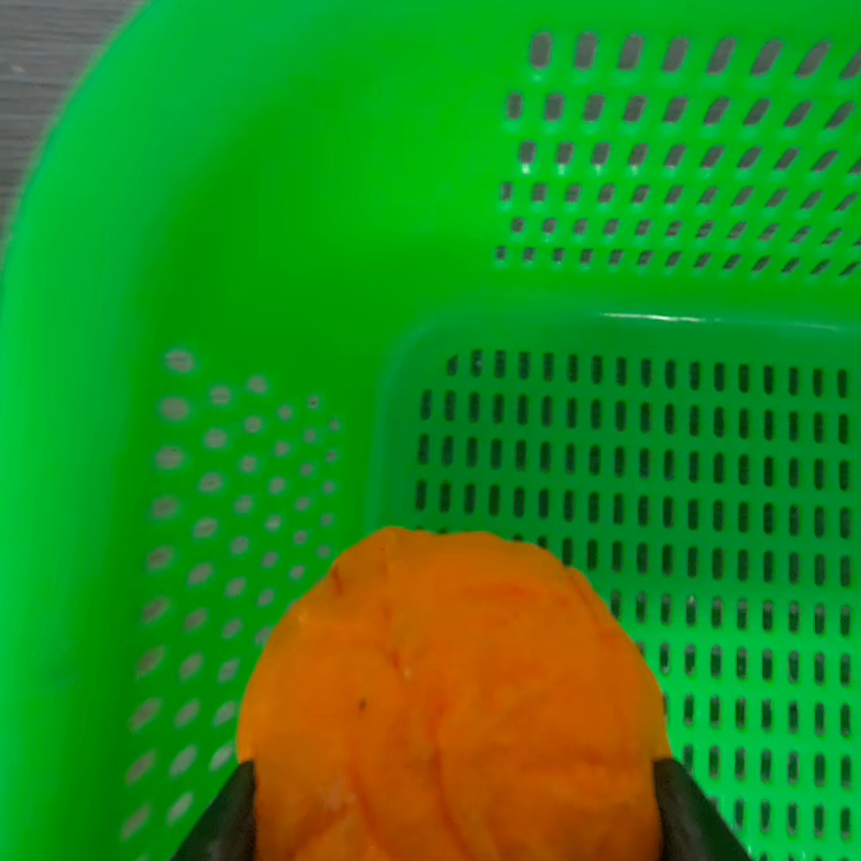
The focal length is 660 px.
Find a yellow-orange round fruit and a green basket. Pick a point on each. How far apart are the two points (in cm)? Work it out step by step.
Yellow-orange round fruit: at (450, 726), depth ≈ 8.1 cm
Green basket: at (807, 234), depth ≈ 15.0 cm
Offset across the image ≈ 10.9 cm
Depth offset = 15.0 - 8.1 = 6.9 cm
Total distance = √(offset across the image² + depth offset²) = √(10.9² + 6.9²) = 12.9 cm
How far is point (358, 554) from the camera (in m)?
0.098
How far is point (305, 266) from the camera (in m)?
0.130
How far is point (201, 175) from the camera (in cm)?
9.9
